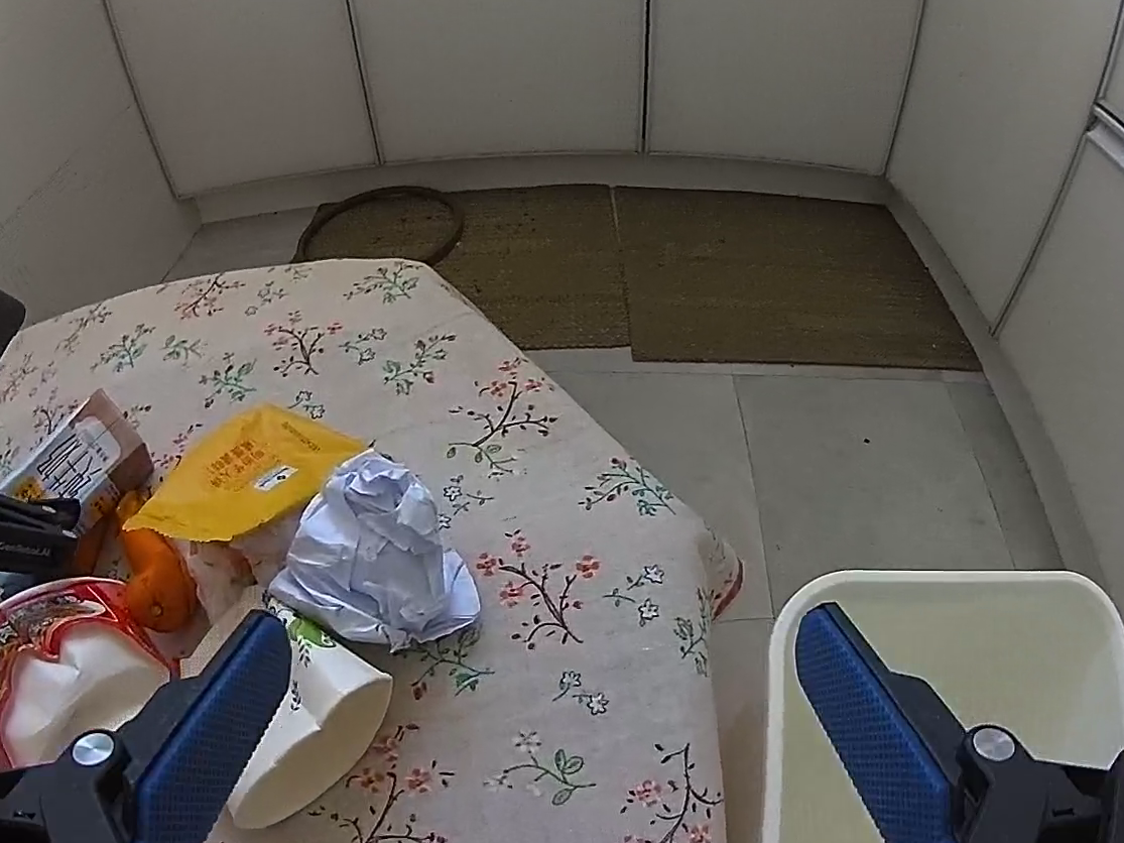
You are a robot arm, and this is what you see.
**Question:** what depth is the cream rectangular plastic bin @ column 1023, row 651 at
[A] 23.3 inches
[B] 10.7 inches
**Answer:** B

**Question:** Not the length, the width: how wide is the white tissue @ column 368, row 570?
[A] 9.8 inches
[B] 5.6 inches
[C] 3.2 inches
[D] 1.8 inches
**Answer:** C

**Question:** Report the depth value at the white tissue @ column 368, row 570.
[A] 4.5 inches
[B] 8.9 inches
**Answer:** B

